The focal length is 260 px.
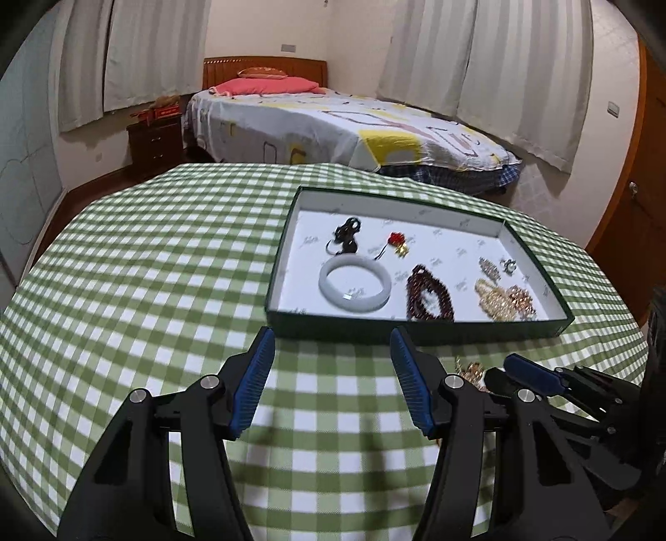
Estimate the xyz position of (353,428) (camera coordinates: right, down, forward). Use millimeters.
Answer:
(13, 105, 145)

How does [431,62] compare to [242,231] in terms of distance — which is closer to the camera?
[242,231]

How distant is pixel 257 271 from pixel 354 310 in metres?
0.10

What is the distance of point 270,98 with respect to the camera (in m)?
1.32

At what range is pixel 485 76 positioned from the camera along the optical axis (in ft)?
3.66

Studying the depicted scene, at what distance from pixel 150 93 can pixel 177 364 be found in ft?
7.77

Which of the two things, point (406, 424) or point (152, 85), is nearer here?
point (406, 424)

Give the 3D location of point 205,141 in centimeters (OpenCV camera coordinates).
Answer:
(-87.6, -86.5, 143.7)

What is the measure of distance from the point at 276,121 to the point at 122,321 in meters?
0.77

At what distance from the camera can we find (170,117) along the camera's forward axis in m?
1.40

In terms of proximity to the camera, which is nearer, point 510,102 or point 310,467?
point 310,467

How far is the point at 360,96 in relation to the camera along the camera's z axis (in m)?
2.12

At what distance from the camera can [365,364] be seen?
0.18 meters

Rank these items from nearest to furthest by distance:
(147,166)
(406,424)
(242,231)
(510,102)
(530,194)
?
(406,424) → (242,231) → (510,102) → (530,194) → (147,166)

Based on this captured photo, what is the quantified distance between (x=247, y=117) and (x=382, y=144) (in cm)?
65.5

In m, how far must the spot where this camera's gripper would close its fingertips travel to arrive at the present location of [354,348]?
0.07

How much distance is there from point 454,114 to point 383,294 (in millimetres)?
1901

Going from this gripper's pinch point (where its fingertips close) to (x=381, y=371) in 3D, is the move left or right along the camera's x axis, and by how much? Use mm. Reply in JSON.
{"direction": "right", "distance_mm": 37}

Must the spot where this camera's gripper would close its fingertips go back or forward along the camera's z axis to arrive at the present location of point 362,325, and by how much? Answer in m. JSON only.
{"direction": "forward", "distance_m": 0.047}

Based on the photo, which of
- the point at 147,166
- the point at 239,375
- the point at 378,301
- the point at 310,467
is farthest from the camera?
the point at 147,166

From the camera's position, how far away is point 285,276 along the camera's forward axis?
0.794ft

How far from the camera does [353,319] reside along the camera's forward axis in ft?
0.56

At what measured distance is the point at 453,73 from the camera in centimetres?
125.9

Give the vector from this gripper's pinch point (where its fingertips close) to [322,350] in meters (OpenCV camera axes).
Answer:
(-0.008, 0.028, 0.059)

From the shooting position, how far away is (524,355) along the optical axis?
19.6cm

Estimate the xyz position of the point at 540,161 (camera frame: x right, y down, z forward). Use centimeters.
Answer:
(134.2, -69.1, 114.0)
